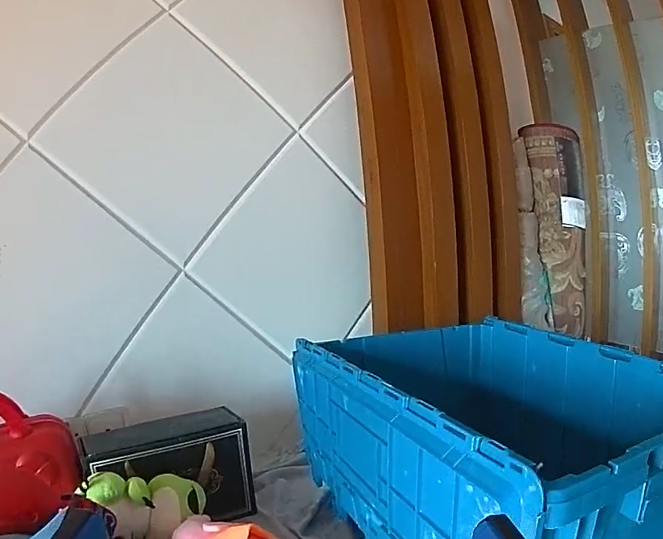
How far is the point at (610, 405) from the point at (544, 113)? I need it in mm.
About 1380 mm apart.
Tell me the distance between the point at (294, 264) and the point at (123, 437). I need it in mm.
approx 539 mm
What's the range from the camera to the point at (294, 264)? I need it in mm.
The camera is 1081 mm from the point at (294, 264).
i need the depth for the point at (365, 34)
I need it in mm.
1072 mm or so.
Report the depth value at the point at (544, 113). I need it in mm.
The depth is 1658 mm.
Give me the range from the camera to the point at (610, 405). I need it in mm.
Depth: 604 mm.
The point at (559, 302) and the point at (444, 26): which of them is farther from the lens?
That's the point at (559, 302).
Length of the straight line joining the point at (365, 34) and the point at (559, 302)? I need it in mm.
943 mm or so.
